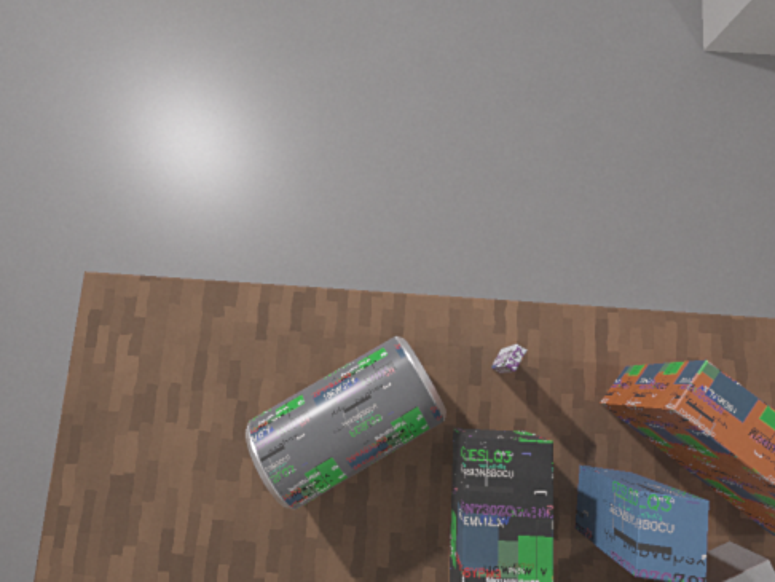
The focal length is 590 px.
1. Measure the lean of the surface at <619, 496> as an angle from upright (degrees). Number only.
0
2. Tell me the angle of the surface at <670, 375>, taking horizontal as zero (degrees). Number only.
90
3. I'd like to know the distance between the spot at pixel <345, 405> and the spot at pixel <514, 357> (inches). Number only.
4.5
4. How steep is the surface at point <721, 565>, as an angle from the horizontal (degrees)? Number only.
90
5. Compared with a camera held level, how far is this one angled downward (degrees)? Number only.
81
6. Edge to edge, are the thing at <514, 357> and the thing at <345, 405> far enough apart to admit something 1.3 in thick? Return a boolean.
true
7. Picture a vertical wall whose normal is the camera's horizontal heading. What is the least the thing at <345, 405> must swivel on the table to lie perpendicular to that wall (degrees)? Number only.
63
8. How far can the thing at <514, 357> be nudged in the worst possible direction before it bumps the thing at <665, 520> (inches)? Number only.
3.4
